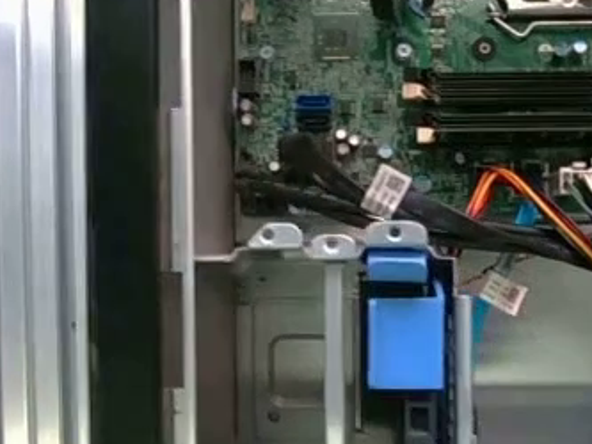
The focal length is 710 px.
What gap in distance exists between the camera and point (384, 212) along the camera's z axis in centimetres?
27.1

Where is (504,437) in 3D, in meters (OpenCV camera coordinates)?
(0.104, 0.109, 0.339)

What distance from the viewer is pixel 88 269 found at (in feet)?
0.627

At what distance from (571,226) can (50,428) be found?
0.278 meters

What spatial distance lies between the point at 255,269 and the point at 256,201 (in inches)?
1.64

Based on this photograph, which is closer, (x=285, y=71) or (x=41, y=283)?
(x=285, y=71)

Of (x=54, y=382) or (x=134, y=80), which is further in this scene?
(x=54, y=382)

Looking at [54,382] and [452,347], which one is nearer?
[452,347]

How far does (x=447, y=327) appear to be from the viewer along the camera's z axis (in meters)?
0.201

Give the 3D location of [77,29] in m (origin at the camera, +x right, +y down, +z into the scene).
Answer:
(-0.111, -0.098, 0.382)

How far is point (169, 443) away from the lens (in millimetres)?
191

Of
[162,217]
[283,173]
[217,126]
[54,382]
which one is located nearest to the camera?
[162,217]

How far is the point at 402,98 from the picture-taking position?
338 mm

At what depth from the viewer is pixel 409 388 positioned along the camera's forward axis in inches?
7.67

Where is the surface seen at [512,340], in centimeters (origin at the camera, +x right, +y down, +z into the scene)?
(10.9, 5.9, 34.1)

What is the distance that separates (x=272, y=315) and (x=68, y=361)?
0.109 meters

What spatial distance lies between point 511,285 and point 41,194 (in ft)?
0.794

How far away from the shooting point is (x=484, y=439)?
34.0cm

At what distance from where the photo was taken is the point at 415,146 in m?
0.335

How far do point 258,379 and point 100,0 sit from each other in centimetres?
21.3

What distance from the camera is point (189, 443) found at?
0.193 m

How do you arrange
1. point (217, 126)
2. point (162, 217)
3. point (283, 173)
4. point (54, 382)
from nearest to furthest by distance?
point (162, 217) → point (217, 126) → point (283, 173) → point (54, 382)
